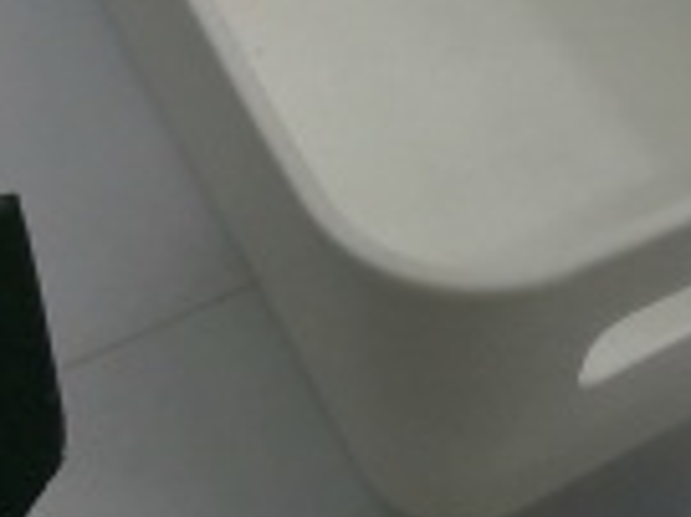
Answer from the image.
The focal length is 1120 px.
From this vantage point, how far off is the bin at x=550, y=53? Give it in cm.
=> 25.5
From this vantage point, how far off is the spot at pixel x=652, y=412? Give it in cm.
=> 18.4
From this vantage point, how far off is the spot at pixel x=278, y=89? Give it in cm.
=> 25.7
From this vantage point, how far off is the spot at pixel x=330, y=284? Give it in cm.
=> 13.5
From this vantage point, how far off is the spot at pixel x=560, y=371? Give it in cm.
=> 14.2
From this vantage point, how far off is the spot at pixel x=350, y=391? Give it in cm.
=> 16.7
